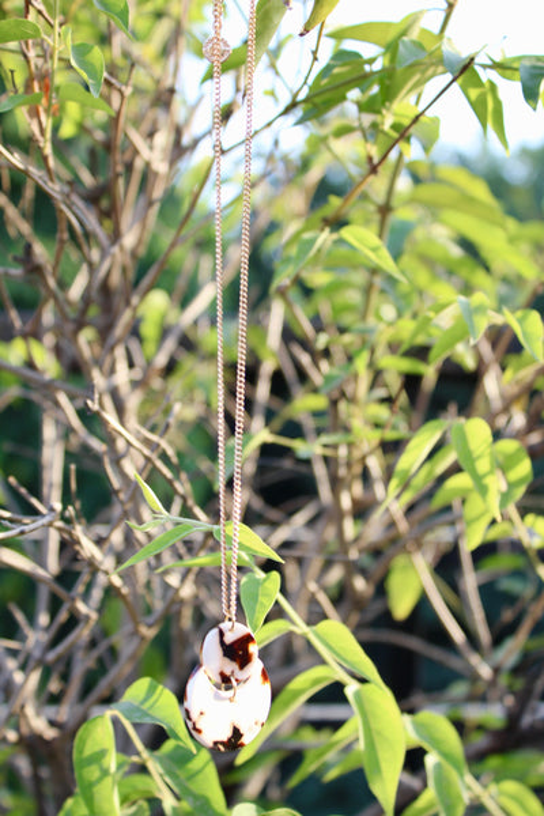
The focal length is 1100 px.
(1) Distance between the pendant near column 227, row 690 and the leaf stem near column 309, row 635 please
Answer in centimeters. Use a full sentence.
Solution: The leaf stem near column 309, row 635 lies at a distance from the pendant near column 227, row 690 of about 3.8 cm.
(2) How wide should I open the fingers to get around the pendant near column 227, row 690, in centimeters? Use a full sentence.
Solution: For the pendant near column 227, row 690, the width is 3.2 cm.
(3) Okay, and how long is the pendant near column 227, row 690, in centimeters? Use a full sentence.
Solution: End to end, the pendant near column 227, row 690 spans about 4.7 cm.
